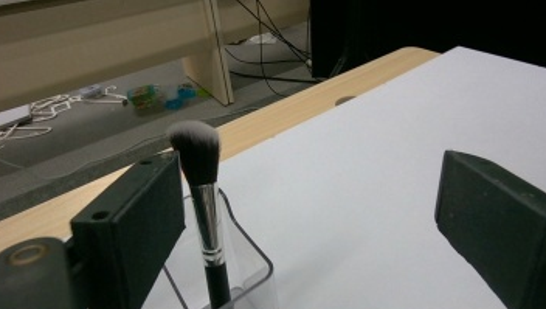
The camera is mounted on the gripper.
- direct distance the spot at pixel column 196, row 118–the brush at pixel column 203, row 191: 1647mm
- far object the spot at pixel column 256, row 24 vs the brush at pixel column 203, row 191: The spot at pixel column 256, row 24
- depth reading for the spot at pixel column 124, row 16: 1337mm
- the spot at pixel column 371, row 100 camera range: 445mm
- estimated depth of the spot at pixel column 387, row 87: 466mm
